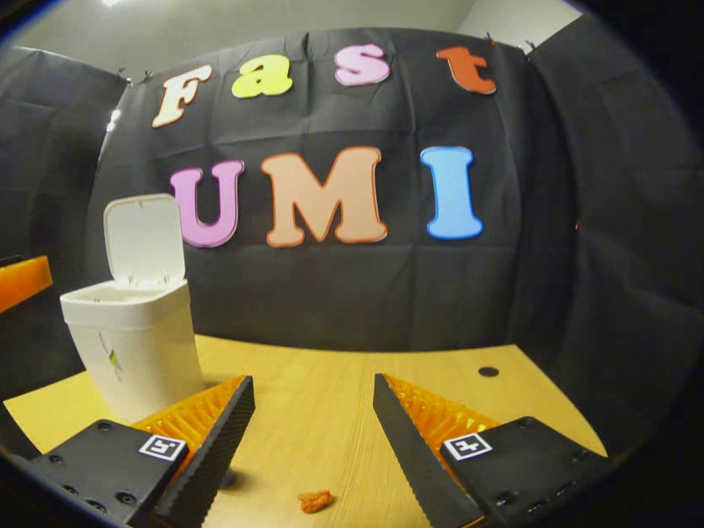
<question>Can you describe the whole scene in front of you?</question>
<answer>A light wooden table stands in front of a black cloth backdrop decorated with large colourful letters. A white bin with its lid raised is on the left, and a small crumpled orange piece lies near the front. Your two gripper fingers, black with orange ribbed parts, reach in from the bottom.</answer>
<question>How far is the spot at pixel (286, 443) from me, looking through this camera in inches? A rough figure will do. Digits only.</question>
<answer>14</answer>
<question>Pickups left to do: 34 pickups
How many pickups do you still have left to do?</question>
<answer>34 pickups</answer>
<question>Work out how far the bin at (135, 344) is from the camera's viewpoint. [inches] A rough figure will do. Digits only.</question>
<answer>11</answer>
<question>depth from camera for the spot at pixel (339, 365)
[inches] A rough figure will do. Digits only.</question>
<answer>27</answer>
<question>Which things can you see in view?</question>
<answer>I can see a white lidded bin, a small orange scrap, a wooden table, colourful letters on a black backdrop, and my gripper's fingers.</answer>
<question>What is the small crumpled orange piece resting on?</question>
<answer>It is resting on the light wooden tabletop.</answer>
<question>Is the spot at pixel (300, 220) out past 40 inches from the camera? Reply YES or NO.</question>
<answer>NO</answer>
